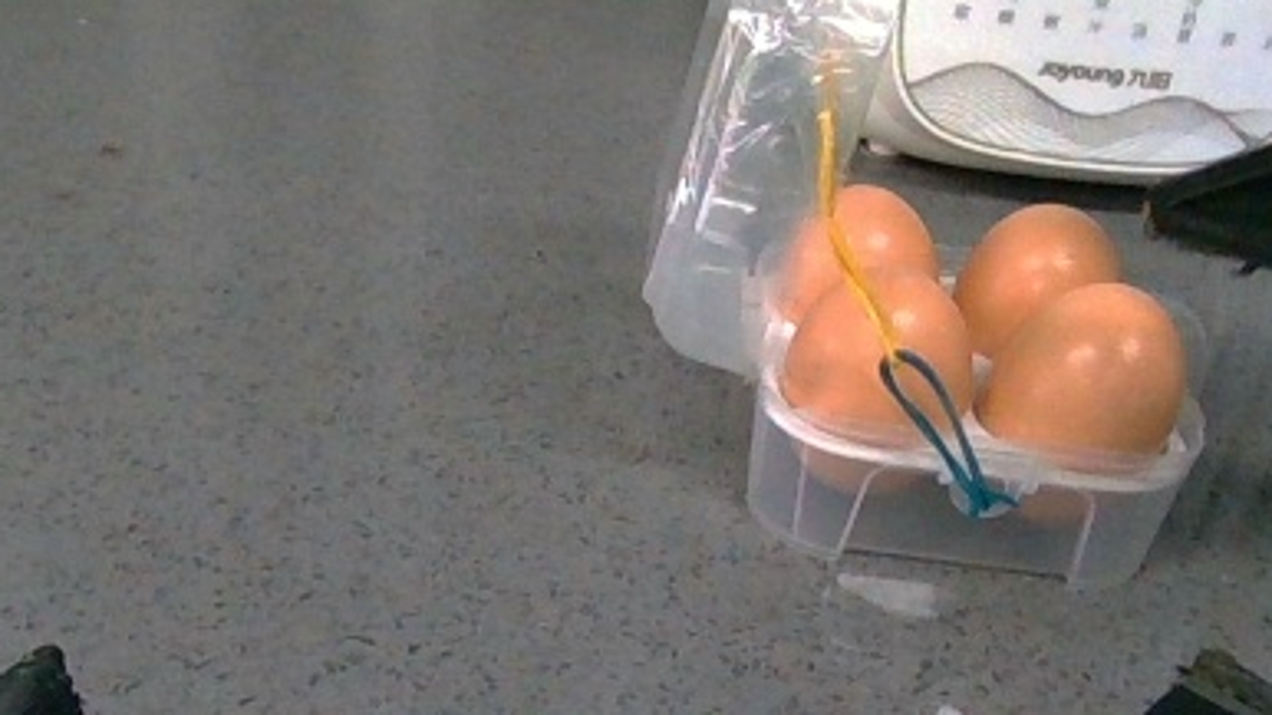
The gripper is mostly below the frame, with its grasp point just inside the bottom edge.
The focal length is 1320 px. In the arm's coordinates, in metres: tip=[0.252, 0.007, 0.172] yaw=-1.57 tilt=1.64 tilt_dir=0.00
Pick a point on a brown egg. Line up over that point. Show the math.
Brown egg: pixel (1085, 377)
Going straight down, the gripper lands: below the picture
Error right in the picture ~ 0.123 m
Error up in the picture ~ 0.183 m
Picture right, in the arm's axes = (cos(yaw), sin(yaw)) = (cos(-1.57), sin(-1.57)) = (0.001, -1.000)
Picture up, in the arm's axes = (-sin(yaw), cos(yaw)) = (1.000, 0.001)
Move = error right * picture right + error up * picture up = 0.123 * (0.001, -1.000) + 0.183 * (1.000, 0.001) = (0.183, -0.123) m
Target = tip + move = (0.252, 0.007) + (0.183, -0.123) = (0.435, -0.116) m
Distance to move = sqrt(0.183**2 + (-0.123)**2) = 0.220 m
Already lined up (within 0.02 m)? 0.220 >= 0.02, so no
